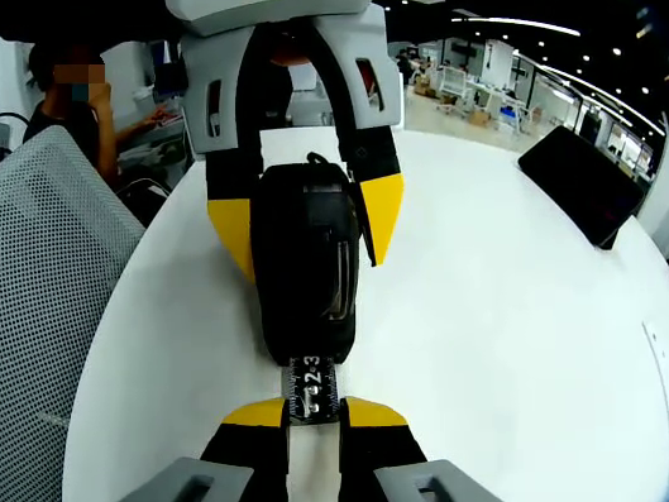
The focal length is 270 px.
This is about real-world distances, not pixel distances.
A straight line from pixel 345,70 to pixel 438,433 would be 7.1 inches long.
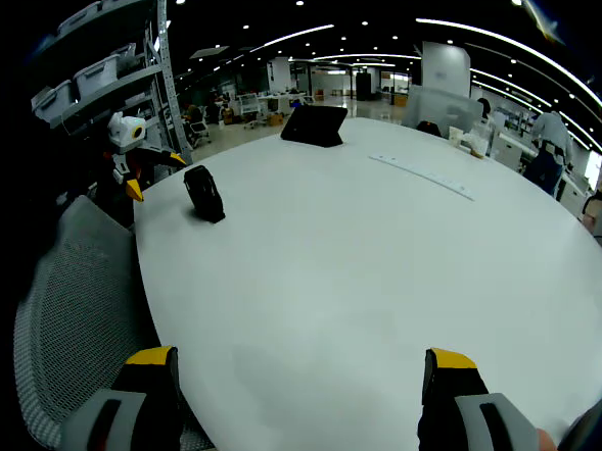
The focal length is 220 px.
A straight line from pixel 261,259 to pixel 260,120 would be 174.9 inches long.
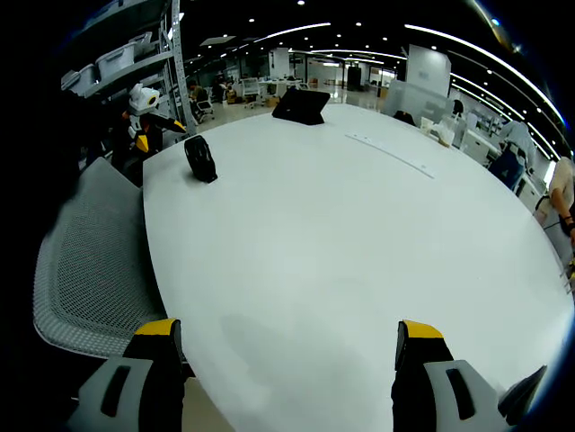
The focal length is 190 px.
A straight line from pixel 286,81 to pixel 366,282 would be 198.1 inches long.
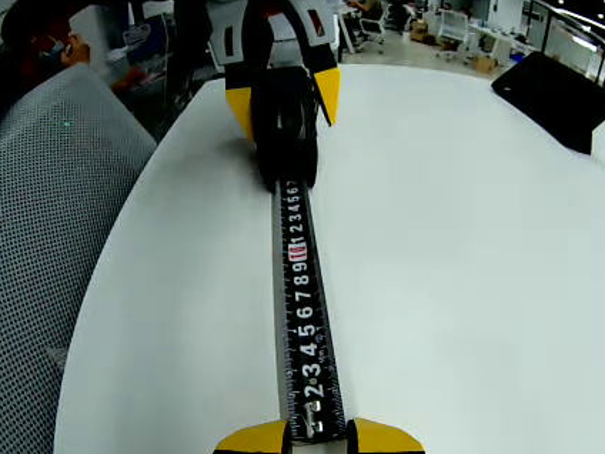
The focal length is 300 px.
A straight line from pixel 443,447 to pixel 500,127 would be 15.2 inches long.
